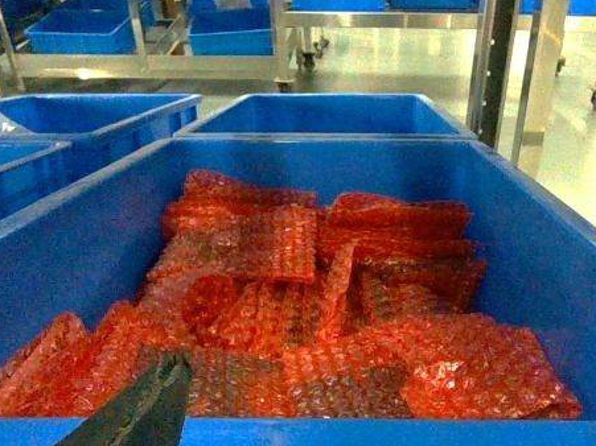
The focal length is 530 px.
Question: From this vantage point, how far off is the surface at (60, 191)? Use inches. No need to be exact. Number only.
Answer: 16

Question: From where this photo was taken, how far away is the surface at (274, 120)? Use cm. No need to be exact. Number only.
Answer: 101

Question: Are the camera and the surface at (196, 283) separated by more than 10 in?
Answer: Yes.

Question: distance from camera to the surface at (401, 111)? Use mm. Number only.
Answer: 1008

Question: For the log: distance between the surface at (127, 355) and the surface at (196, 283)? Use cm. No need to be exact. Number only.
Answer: 10

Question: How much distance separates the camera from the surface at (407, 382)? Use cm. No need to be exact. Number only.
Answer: 28

